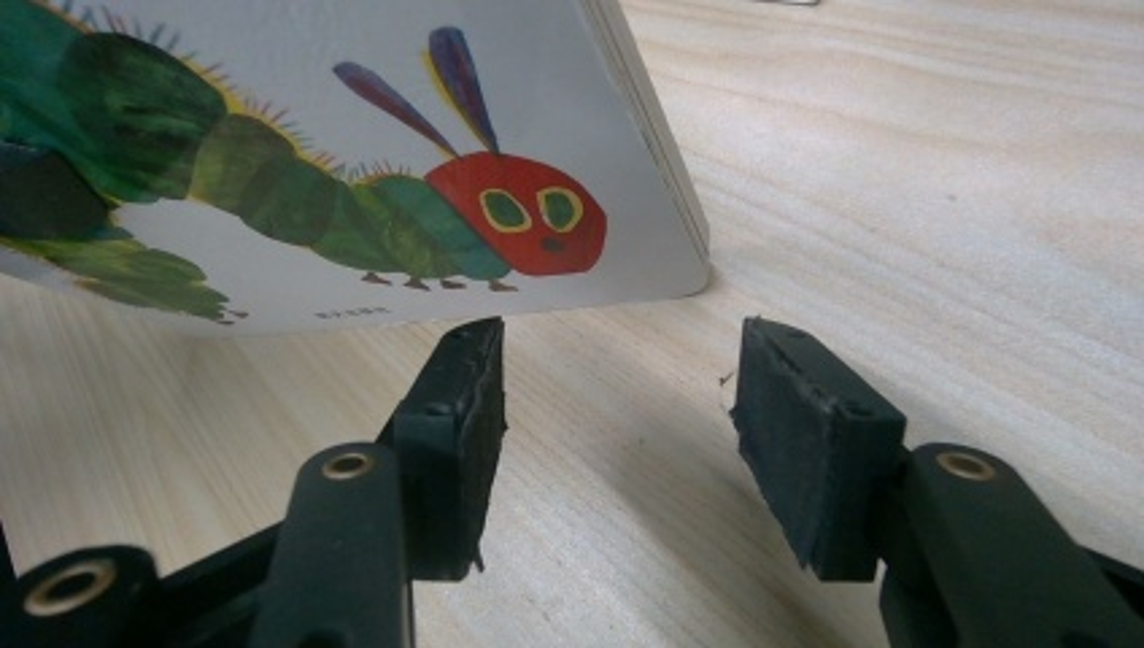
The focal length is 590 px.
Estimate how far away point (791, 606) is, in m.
0.106
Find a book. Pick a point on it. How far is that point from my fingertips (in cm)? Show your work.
Where the fingertips would meet: at (617, 358), depth ≈ 11.2 cm
Book: at (360, 163), depth ≈ 8.2 cm
Forward = object depth − fingertip depth = 8.2 − 11.2 = -3.0 cm
Right of the fingertips ≈ -3.8 cm
Down from the fingertips ≈ -2.9 cm
Straight-line distance = √(forward² + right² + down²) = √((-3.0)² + (-3.8)² + (-2.9)²) = 5.6 cm
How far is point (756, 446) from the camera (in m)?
0.092
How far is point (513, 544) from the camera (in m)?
0.132
